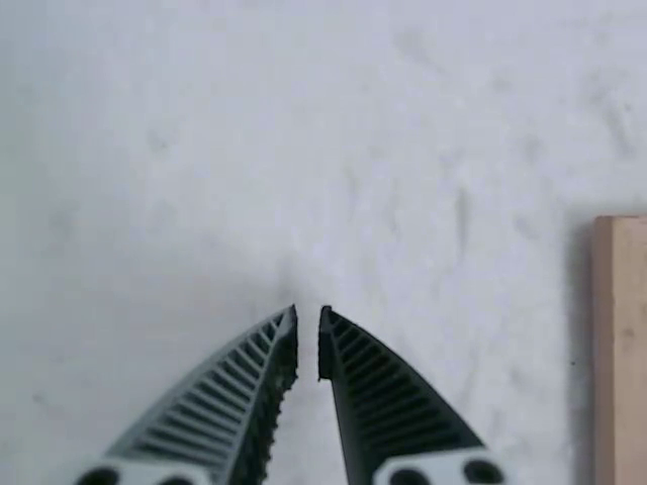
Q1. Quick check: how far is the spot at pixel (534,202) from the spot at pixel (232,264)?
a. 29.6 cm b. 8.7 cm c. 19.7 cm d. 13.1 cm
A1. b

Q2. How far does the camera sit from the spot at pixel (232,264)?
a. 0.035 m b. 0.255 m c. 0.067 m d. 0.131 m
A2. d

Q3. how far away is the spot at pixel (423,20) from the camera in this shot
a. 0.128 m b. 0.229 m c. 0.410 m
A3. a

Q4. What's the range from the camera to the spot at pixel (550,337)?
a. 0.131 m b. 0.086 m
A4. a

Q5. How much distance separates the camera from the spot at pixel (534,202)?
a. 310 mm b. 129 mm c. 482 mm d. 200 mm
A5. b

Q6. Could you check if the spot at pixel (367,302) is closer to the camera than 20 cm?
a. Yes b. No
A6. a

